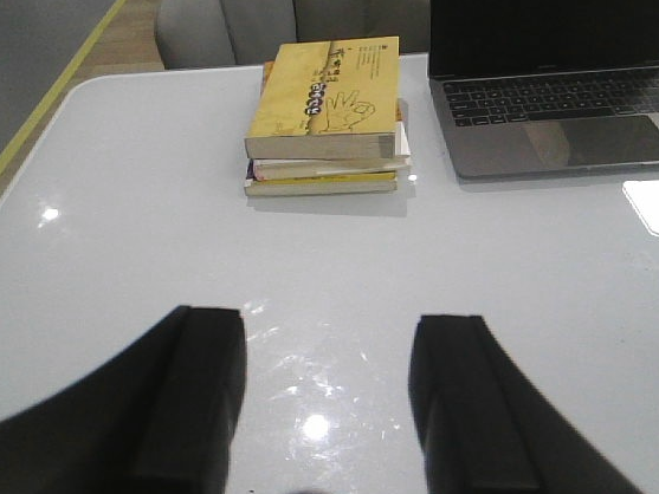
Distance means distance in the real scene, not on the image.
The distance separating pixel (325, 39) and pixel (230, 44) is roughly 17.8cm.
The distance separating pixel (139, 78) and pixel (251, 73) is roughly 15.7cm.
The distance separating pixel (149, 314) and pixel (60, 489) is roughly 43.9cm.
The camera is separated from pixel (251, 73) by 79.1cm.
